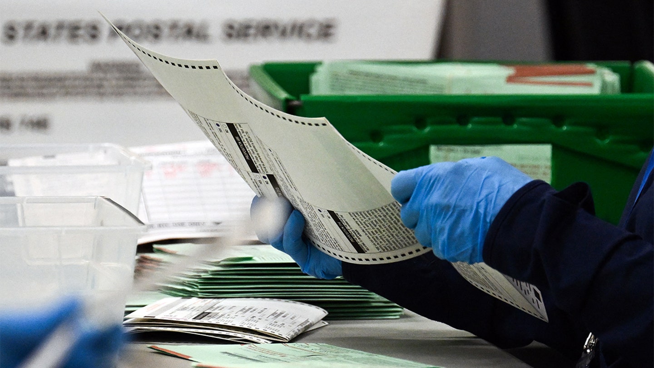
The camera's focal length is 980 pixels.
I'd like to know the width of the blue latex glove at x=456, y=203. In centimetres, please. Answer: Close to 10.5 cm.
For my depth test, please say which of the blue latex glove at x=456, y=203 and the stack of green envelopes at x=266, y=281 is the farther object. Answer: My answer is the stack of green envelopes.
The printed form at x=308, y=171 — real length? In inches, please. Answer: I make the printed form at x=308, y=171 about 16.8 in.
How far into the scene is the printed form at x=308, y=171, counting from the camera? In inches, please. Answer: That's 30.2 in.
